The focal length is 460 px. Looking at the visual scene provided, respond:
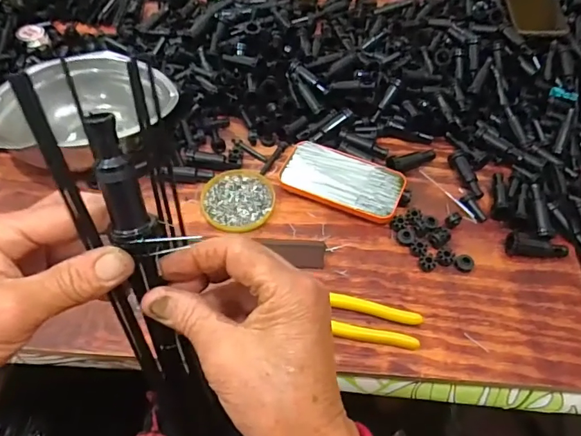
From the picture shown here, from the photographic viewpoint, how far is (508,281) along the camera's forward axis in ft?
1.617

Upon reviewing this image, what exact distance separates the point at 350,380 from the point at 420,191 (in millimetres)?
244

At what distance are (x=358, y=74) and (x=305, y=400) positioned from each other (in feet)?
1.631

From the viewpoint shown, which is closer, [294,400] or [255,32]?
[294,400]

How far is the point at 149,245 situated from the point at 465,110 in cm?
50.9

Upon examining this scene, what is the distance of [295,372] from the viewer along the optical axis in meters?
0.223

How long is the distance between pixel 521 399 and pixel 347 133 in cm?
36.0

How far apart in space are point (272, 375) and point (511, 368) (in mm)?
318

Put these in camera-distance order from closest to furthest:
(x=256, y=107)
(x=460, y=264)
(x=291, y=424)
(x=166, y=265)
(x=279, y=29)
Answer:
(x=291, y=424)
(x=166, y=265)
(x=460, y=264)
(x=256, y=107)
(x=279, y=29)

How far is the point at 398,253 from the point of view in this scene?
0.509 m

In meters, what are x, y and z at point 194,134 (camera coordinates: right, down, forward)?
(-0.122, -0.106, 0.599)

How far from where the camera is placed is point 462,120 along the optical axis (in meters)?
0.602

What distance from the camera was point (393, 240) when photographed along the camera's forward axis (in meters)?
0.519

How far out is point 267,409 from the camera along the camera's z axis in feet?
0.714

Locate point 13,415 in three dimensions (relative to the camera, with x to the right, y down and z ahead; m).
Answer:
(-0.576, 0.412, 1.002)

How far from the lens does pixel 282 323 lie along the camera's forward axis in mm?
230

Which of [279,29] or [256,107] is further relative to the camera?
[279,29]

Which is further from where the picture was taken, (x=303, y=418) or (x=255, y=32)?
(x=255, y=32)

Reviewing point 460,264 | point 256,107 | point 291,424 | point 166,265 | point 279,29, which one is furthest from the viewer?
point 279,29

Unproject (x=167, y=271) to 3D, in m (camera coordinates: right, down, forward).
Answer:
(-0.067, 0.029, 0.256)

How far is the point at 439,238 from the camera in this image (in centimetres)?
50.3

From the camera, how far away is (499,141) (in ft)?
1.935

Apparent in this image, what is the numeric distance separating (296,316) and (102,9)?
2.380 ft
